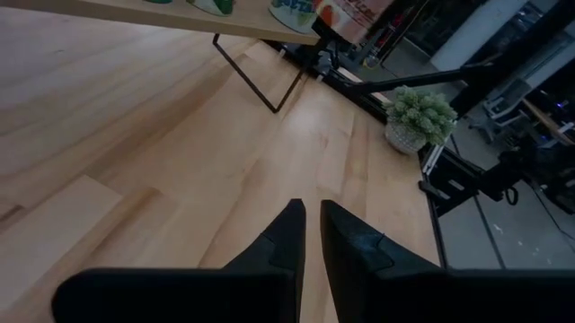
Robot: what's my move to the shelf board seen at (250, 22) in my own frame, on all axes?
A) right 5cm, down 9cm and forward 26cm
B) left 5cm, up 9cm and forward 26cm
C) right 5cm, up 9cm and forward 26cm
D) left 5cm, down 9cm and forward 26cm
B
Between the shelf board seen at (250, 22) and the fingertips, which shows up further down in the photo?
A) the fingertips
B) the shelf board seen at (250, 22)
A
